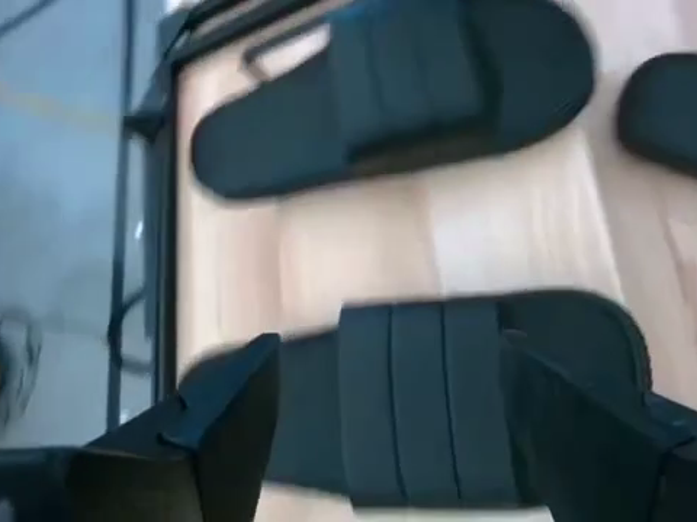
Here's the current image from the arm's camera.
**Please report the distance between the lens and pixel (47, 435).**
Pixel (47, 435) is at a depth of 184.8cm.

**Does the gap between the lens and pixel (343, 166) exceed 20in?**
no

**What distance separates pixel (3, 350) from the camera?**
From the viewpoint of this photo, pixel (3, 350) is 205.0cm away.

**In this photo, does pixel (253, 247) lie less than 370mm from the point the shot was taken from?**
no

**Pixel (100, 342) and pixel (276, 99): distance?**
The segment joining pixel (100, 342) and pixel (276, 99) has a length of 181.3cm.

